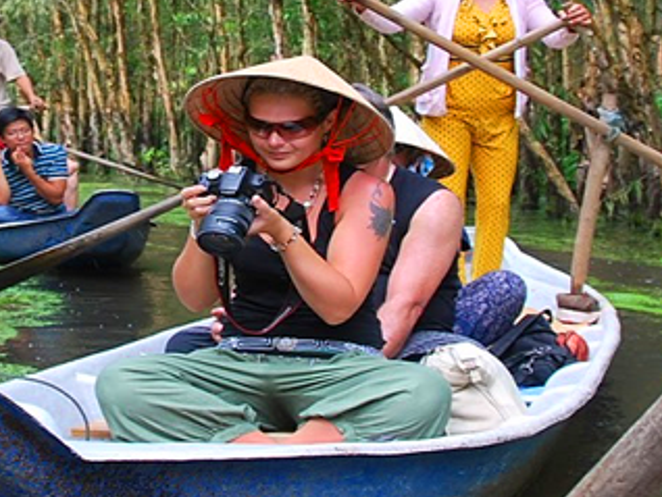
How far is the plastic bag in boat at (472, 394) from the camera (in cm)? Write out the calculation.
Endpoints: (457, 342), (488, 431)
Physical size ≈ 23.9 cm
Size in the image = √((488 - 457)² + (431 - 342)²) = 94 px
Focal length ≈ 1510 px
Depth = focal length × physical size / size in the image = 1510 × 23.9 / 94 = 383.9 cm
